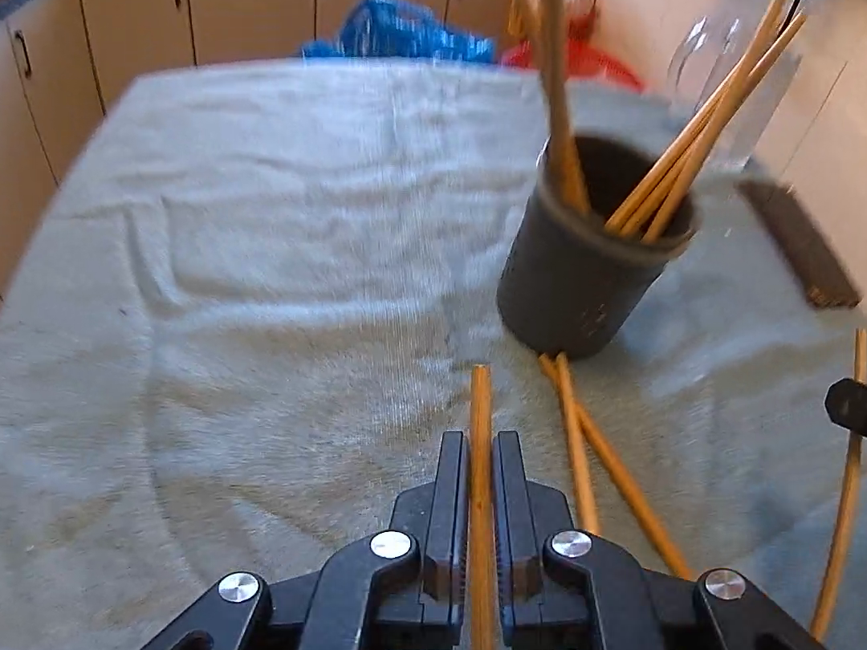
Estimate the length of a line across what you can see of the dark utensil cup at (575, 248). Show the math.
True size ≈ 12.2 cm
Edges: (510, 329), (650, 158)
Apparent size = √((650 − 510)² + (329 − 158)²) = 221 px
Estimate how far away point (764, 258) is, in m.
0.382
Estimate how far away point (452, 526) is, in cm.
8.6
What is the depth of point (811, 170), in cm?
54.9
